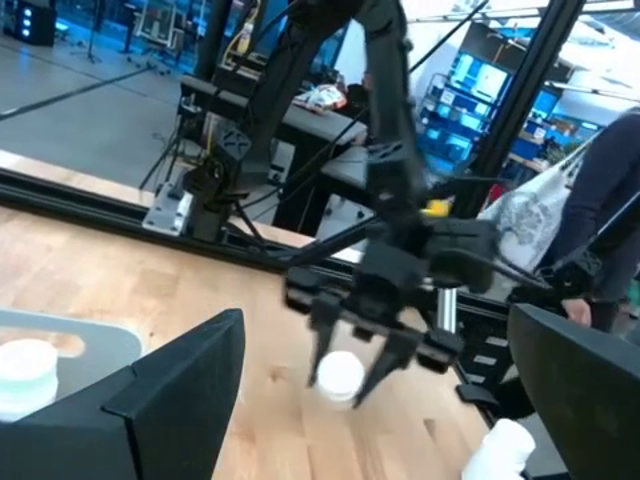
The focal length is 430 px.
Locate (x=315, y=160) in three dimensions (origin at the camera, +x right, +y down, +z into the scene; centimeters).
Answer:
(-1.1, -20.1, 110.2)

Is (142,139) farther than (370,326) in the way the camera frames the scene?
Yes

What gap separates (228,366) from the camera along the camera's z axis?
0.093 m

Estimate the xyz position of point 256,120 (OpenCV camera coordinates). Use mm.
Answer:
(-80, -151, 552)

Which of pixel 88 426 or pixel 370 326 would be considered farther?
pixel 370 326

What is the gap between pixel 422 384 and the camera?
1.713ft

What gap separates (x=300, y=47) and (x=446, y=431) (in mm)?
464

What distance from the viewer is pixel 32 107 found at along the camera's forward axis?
334.0 centimetres

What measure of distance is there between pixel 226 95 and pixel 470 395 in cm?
92.2

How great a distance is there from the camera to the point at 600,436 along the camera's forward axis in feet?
0.240

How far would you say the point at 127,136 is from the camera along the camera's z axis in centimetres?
347.9

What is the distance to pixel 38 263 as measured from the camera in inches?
18.59

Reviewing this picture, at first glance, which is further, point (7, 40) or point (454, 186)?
point (7, 40)

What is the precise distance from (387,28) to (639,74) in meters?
5.077

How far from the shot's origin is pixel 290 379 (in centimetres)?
44.9

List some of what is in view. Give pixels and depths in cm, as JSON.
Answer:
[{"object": "table", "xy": [271, 424], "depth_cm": 38.7}]

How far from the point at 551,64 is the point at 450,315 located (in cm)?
37.6

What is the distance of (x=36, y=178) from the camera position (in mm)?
615
